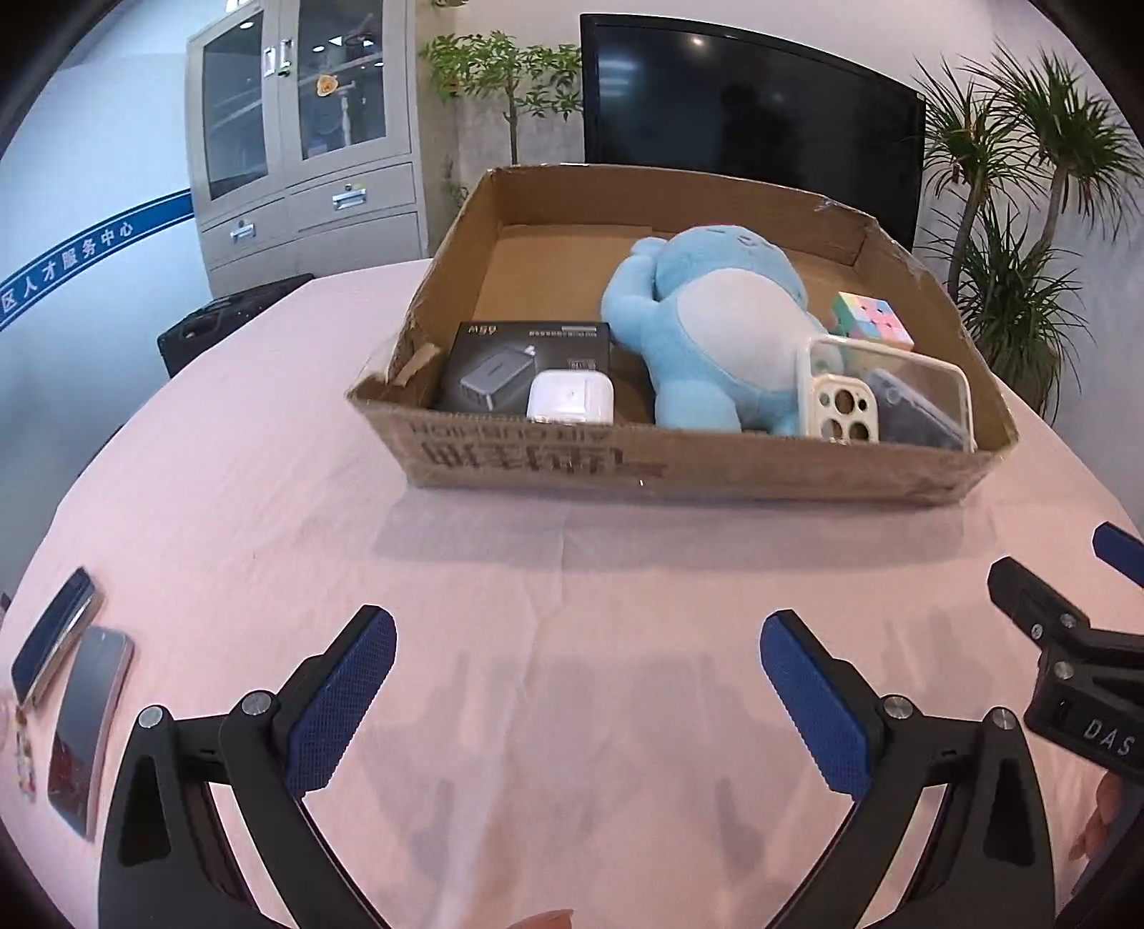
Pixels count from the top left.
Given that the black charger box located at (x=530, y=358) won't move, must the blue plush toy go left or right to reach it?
Left

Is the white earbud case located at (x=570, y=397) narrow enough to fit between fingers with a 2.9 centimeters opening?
No

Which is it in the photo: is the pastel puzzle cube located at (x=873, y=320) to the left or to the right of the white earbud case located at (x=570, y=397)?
Right

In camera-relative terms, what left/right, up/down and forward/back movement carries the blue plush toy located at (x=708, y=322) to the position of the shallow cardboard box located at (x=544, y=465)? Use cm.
Left: 8.5 centimeters, then down: 7.5 centimeters, then forward: 0.3 centimeters

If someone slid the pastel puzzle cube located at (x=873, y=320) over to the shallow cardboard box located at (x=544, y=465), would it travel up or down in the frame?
Down

